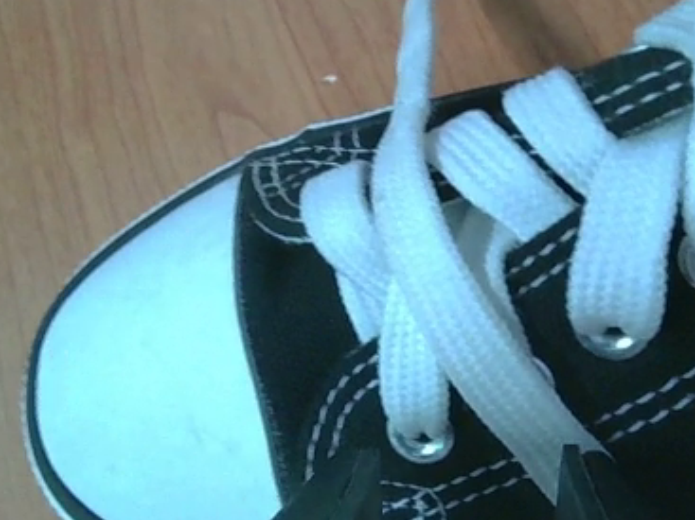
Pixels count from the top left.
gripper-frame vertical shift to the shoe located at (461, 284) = 1 in up.
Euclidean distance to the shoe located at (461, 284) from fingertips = 1 in.
